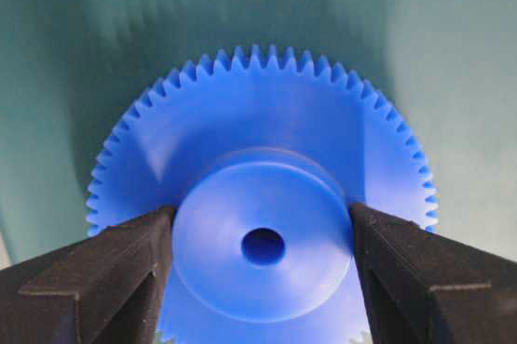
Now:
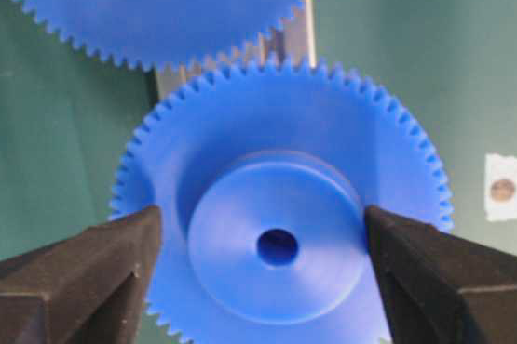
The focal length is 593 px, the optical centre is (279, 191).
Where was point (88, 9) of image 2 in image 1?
out of view
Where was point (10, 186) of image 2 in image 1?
out of view
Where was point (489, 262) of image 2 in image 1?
on the gripper
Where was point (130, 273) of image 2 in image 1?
on the gripper
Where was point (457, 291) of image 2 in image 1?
on the gripper
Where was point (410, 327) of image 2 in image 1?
on the gripper
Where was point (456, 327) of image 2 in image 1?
on the gripper
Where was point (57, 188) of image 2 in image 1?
out of view
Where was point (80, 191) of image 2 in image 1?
out of view
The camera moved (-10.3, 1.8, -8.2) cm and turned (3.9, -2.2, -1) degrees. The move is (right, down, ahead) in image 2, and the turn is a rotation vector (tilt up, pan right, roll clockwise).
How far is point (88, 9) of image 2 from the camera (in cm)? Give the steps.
Match in image 1: out of view, so can't triangulate
Estimated depth ≈ 19.6 cm
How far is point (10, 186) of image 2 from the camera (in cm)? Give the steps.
Match in image 1: out of view, so can't triangulate
Estimated depth ≈ 27.8 cm
